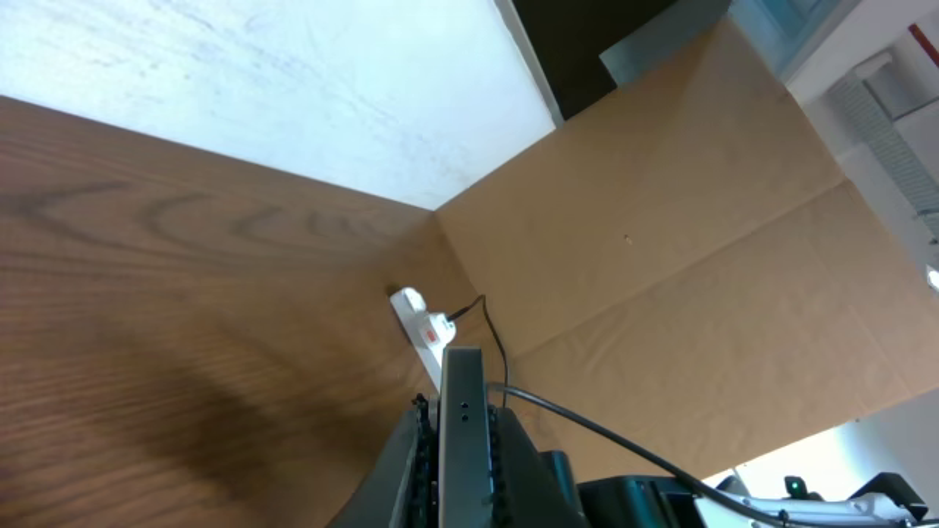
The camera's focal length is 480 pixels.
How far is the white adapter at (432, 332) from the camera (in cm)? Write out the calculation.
Physical span ≈ 6.8 cm
Edges: (412, 344), (451, 323)
Span in pixels = sqrt((451 - 412)^2 + (344 - 323)^2) = 44 px
Depth = focal length * physical span / span in pixels = 480 * 6.8 / 44 = 74.2 cm
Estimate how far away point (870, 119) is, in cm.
267.4
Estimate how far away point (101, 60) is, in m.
0.376
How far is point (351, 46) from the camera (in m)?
0.510
